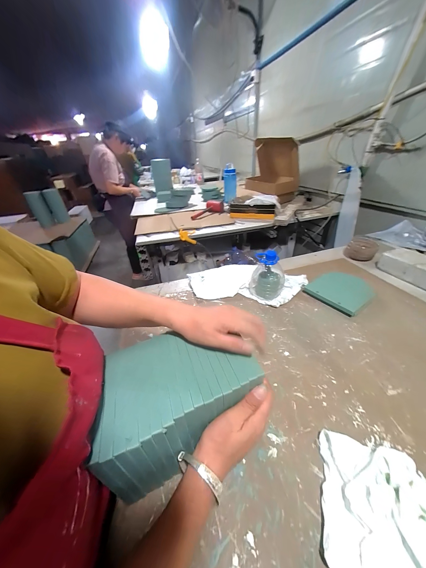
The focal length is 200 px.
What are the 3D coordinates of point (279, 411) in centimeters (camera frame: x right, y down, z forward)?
(11.7, 22.6, 35.3)

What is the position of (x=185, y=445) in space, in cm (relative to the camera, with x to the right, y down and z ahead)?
(-3.5, 20.5, 25.3)

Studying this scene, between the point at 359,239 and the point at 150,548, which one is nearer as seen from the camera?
the point at 150,548

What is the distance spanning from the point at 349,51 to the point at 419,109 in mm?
634

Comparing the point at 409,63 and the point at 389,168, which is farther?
the point at 389,168

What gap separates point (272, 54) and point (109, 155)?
1561 millimetres

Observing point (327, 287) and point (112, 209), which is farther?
point (112, 209)

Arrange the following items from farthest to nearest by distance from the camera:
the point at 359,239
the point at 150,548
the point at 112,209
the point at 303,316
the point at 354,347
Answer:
1. the point at 112,209
2. the point at 359,239
3. the point at 303,316
4. the point at 354,347
5. the point at 150,548

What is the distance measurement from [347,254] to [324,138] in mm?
1049

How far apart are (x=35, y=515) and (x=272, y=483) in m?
0.281

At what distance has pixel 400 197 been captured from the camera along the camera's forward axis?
1.062 meters

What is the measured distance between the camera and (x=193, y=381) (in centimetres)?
25.4

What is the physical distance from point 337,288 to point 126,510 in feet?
2.139

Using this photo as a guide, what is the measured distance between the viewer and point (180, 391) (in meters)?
0.242

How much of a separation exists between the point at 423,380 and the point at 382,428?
5.96 inches

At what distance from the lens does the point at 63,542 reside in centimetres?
14.3

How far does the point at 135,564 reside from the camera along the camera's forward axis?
7.18 inches

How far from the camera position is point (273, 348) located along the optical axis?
1.534ft

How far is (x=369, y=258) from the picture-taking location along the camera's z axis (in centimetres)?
76.8

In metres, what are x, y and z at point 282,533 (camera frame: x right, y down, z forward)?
(0.084, 0.302, 0.242)

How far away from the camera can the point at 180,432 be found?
0.237 metres

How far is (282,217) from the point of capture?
1.285 m

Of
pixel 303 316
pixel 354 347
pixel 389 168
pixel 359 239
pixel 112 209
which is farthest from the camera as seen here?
pixel 112 209
